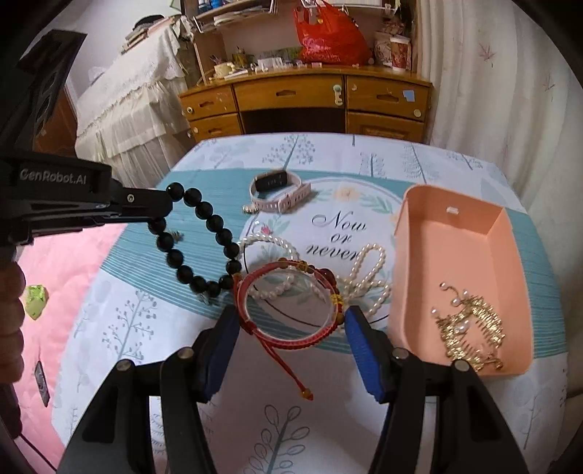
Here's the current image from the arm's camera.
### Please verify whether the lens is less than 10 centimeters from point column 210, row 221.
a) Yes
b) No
b)

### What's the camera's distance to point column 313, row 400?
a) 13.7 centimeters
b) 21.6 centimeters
a)

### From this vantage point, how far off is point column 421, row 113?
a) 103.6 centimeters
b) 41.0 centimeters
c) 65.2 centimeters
c)

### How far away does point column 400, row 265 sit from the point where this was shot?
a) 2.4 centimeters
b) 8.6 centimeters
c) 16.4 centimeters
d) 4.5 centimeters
c)

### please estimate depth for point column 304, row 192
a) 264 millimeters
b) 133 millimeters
a)

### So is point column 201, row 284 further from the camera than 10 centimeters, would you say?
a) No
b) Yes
b)

